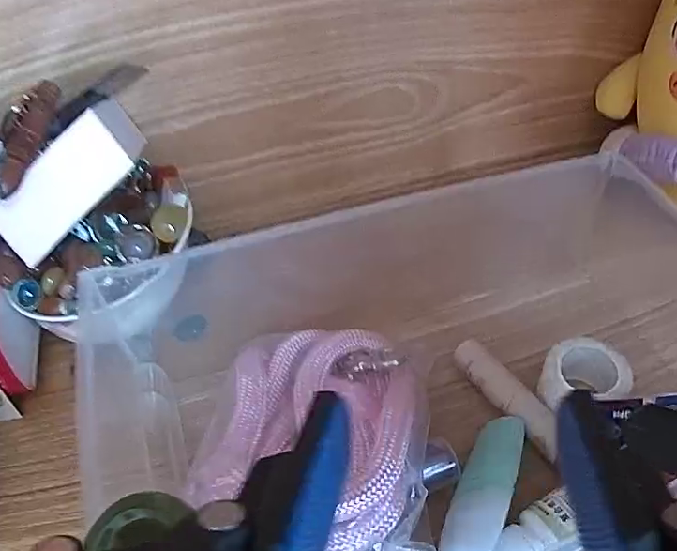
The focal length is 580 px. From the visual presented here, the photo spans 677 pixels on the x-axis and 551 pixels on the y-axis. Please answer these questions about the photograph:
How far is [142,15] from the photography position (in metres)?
0.263

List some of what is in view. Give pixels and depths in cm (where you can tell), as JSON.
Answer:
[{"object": "mint tube", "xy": [486, 491], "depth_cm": 19.3}, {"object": "white tape roll", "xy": [588, 374], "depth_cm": 23.0}, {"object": "marble bowl", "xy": [118, 236], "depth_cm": 26.2}, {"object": "clear plastic bin", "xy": [362, 236]}]

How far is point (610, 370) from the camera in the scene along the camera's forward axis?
0.224m

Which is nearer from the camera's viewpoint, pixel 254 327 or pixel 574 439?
pixel 574 439

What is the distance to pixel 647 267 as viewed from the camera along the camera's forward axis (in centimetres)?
25.5

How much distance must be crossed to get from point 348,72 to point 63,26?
0.163m

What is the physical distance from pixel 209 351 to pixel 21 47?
186 mm

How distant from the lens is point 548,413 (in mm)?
223

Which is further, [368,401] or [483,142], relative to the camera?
[483,142]

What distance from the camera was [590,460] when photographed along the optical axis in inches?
3.43

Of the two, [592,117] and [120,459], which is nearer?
[120,459]

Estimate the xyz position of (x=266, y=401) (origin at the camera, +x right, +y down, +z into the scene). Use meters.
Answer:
(-0.027, 0.046, 0.209)

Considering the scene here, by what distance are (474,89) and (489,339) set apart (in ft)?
0.539

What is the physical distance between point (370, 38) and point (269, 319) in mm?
164

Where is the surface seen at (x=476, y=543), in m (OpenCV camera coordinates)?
(0.043, 0.091, 0.176)

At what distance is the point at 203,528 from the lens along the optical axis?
82 mm

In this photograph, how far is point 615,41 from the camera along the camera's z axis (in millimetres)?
340

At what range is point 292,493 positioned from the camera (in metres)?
0.091
